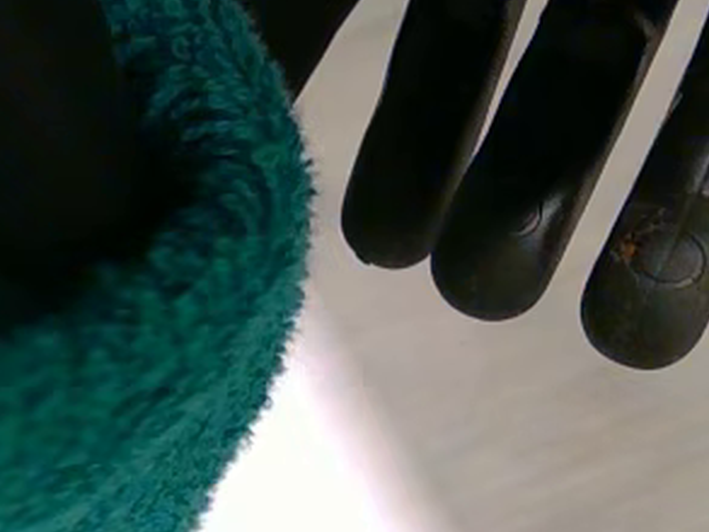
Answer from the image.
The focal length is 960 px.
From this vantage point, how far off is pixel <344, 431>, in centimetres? Estimated at 64.5 centimetres.
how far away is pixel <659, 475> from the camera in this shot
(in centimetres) 57.6 centimetres from the camera.
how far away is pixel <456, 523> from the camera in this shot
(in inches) Close to 24.6 inches.
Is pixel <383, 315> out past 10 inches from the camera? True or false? True.
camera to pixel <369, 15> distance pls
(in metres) Depth: 0.618 metres.
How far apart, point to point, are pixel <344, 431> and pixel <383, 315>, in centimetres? I'd say 8.5 centimetres.
